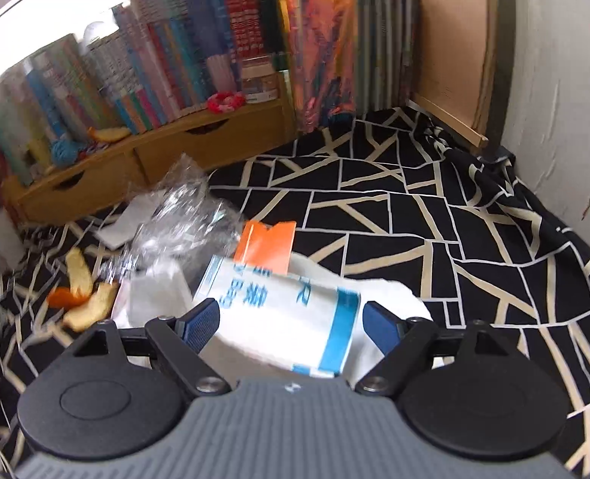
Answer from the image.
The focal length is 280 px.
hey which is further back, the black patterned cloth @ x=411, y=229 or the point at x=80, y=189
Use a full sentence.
Comparing the point at x=80, y=189 and the black patterned cloth @ x=411, y=229, the more distant object is the point at x=80, y=189.
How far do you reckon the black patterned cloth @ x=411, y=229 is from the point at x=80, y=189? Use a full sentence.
Measured in 3D, the distance from the black patterned cloth @ x=411, y=229 to the point at x=80, y=189 is 0.460 m.
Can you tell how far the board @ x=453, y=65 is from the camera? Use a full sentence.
The board @ x=453, y=65 has a depth from the camera of 0.283 m.
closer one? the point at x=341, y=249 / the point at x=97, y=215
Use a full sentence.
Checking the point at x=341, y=249 against the point at x=97, y=215, the one with less depth is the point at x=341, y=249.
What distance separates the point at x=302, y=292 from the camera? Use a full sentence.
Measured from the camera, the point at x=302, y=292 is 0.183 m away.
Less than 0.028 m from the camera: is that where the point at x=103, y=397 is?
nope
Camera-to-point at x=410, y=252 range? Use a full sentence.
In this image, the depth of the point at x=410, y=252 is roughly 0.243 m.
